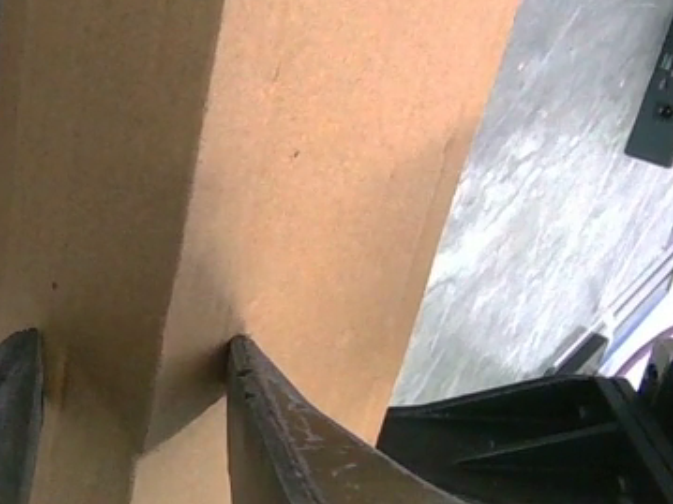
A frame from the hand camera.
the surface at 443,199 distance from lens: 7.9in
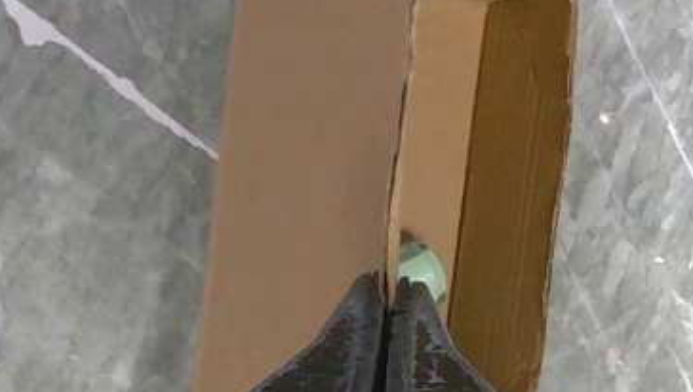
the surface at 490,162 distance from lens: 12.5in
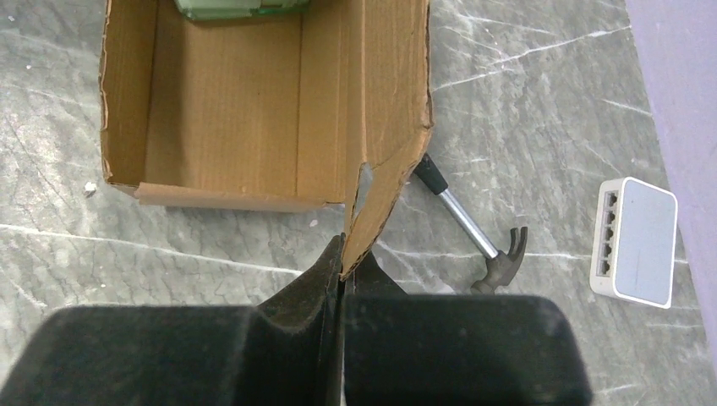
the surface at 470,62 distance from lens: 11.9in
